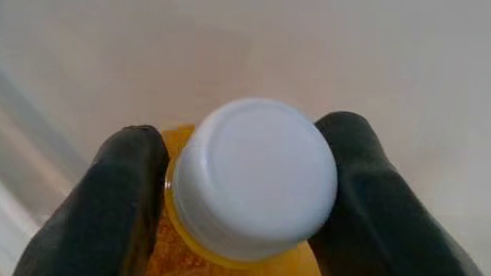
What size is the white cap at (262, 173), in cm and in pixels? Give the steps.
Physical size ≈ 3.0 cm
Edge pixels: (183, 223), (322, 136)
Size in the image = √((322 − 183)² + (223 − 136)²) = 164 px
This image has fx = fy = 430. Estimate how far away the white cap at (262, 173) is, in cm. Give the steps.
Depth = focal length × physical size / size in the image = 430 × 3.0 / 164 = 7.9 cm
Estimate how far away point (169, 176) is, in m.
0.089
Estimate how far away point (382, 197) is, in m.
0.069
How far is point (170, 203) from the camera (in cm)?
8.5
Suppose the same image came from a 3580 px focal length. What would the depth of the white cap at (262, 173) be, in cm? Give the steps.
Depth = focal length × physical size / size in the image = 3580 × 3.0 / 164 = 65.5 cm
